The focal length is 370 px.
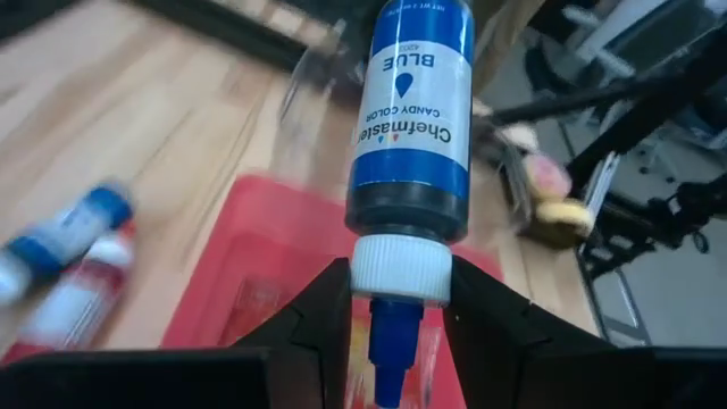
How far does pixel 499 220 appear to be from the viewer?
51.7 centimetres

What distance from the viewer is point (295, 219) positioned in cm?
33.0

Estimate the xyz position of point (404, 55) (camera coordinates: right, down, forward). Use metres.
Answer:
(0.011, -0.045, 0.107)

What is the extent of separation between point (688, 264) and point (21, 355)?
3.267 m

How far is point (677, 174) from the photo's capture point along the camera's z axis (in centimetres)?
345.2

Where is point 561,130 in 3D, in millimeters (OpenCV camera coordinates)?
(1671, -666, 3121)

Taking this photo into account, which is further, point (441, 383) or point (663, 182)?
point (663, 182)

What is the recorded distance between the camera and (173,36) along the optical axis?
47.1cm

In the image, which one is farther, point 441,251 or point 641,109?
point 641,109

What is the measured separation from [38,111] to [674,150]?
5.031 metres

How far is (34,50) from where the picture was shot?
369mm

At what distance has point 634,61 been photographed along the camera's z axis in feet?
6.329

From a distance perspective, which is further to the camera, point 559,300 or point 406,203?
point 559,300

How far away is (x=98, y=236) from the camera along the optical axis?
26.2 centimetres

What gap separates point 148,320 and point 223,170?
0.163 m

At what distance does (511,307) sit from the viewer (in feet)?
0.239

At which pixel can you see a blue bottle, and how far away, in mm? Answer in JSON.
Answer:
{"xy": [410, 125], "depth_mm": 100}

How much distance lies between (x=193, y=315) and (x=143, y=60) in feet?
1.051
